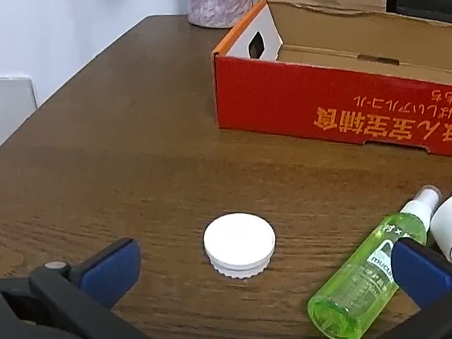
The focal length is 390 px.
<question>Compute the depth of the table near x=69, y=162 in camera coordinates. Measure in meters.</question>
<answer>I'd say 0.305 meters.</answer>
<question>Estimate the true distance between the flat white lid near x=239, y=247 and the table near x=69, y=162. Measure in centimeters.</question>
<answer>Roughly 18.1 centimeters in a straight line.</answer>
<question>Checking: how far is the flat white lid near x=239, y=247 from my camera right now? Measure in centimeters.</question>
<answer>Around 21.7 centimeters.</answer>
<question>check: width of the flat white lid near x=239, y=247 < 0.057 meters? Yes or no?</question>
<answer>Yes.</answer>
